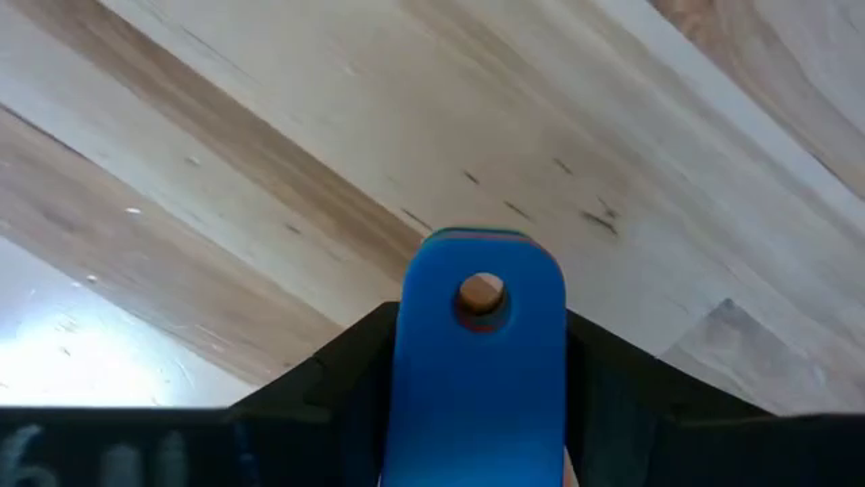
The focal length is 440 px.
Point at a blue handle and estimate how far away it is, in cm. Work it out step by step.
Position in the image: (476, 426)
Edges: (395, 356), (564, 362)
Size in pixels = √((564 − 395)² + (362 − 356)²) = 169 px
True size ≈ 3.0 cm
Depth = focal length × true size ÷ size in pixels = 440 × 3.0 ÷ 169 = 7.8 cm
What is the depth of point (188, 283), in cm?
14.9
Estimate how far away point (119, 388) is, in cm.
16.6
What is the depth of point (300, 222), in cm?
14.0
